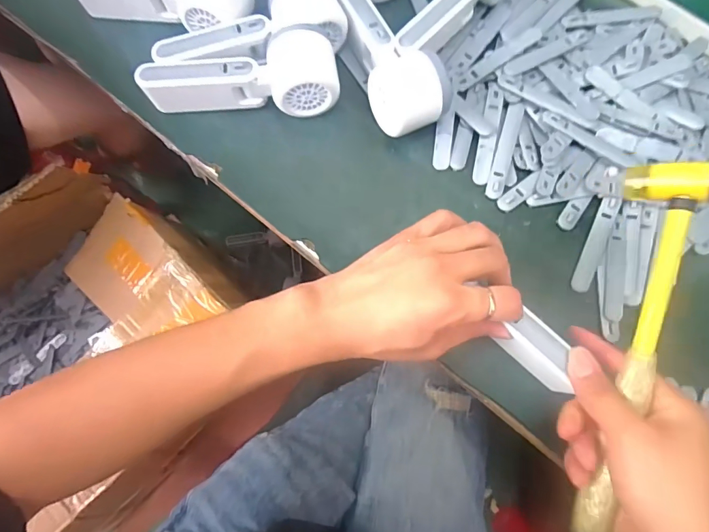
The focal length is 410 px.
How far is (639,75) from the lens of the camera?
38.8 centimetres

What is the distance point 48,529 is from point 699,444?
661 millimetres

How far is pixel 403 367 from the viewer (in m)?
0.477

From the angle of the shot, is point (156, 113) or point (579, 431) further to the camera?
point (156, 113)

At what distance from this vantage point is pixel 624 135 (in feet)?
1.257

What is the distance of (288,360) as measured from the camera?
0.903 feet

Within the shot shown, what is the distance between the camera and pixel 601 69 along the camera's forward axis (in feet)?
1.297

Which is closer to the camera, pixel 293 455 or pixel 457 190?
pixel 457 190

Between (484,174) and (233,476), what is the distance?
0.397m

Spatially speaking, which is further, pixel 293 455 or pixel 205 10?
pixel 293 455

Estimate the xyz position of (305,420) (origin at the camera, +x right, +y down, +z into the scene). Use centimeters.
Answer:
(-6.0, 18.6, 49.2)

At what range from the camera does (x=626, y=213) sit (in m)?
0.377

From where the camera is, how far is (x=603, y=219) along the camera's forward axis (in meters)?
0.374

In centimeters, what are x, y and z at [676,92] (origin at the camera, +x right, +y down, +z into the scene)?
(30.4, -16.4, 40.3)

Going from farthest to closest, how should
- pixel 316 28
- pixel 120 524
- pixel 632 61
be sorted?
pixel 120 524 > pixel 632 61 > pixel 316 28

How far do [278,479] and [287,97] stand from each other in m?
0.368

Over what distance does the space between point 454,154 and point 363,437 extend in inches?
12.81

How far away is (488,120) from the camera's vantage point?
15.26 inches

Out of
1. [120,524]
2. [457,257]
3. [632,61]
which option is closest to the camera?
[457,257]

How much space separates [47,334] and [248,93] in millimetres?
566

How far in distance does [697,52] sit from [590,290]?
0.855ft

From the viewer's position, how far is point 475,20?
1.357 ft

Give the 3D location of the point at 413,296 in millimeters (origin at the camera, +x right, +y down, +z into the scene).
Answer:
(37, 20, 261)
